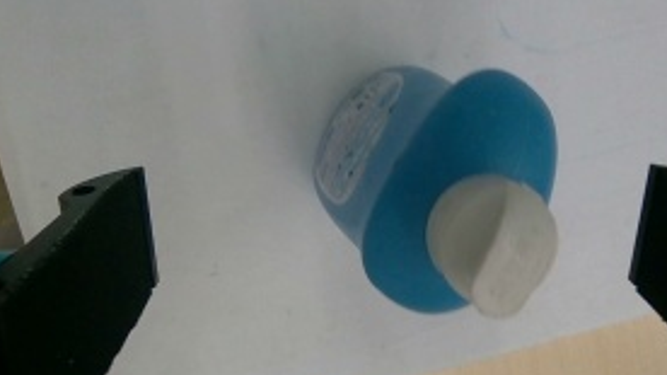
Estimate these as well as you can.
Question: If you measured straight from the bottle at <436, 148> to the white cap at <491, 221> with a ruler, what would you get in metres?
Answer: around 0.033 m

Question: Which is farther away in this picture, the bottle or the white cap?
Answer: the bottle

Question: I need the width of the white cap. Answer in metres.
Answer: around 0.033 m

